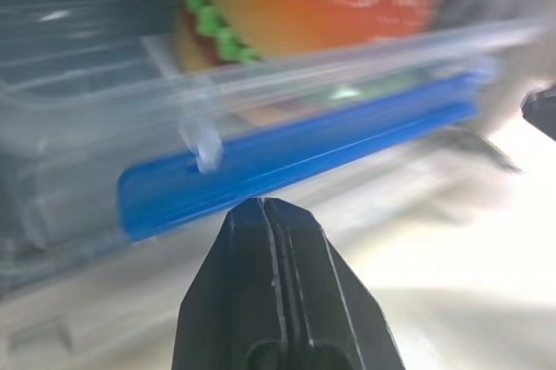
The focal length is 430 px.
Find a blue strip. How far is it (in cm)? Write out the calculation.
Location: (290, 158)
Opposite edges: (293, 121), (313, 176)
Size in pixels = sqrt((313 - 293)^2 + (176 - 121)^2) = 59 px
True size: about 1.8 cm
Distance from the camera = focal length * true size / size in pixels = 430 * 1.8 / 59 = 13.1 cm
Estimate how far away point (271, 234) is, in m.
0.076
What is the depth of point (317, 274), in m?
0.068
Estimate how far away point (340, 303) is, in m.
0.064
